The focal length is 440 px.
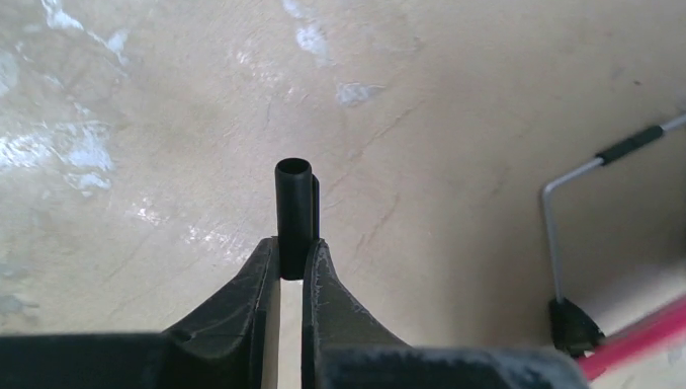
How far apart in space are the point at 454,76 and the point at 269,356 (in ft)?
0.701

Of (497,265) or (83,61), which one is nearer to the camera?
(83,61)

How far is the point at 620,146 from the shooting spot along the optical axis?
0.318 metres

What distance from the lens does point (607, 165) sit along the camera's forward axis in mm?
323

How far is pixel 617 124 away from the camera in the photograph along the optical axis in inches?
12.38

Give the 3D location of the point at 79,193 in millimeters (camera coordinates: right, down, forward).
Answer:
(-127, 0, 202)

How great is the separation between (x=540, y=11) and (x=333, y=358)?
0.285m

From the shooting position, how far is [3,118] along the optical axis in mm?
181

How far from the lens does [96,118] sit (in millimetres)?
194

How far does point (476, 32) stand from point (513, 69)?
3.7 centimetres

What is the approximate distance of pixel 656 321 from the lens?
0.119 meters

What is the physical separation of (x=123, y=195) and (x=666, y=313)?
0.706 ft

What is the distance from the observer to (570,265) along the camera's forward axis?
34.4 centimetres

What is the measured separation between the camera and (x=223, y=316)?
0.275 feet

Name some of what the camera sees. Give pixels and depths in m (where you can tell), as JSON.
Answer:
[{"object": "black marker cap", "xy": [292, 206], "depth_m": 0.127}, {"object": "grey wire stand", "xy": [575, 174]}]

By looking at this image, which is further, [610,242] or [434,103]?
[610,242]

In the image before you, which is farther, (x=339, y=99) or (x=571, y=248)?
(x=571, y=248)

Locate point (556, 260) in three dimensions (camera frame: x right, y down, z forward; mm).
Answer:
(160, 49, 335)
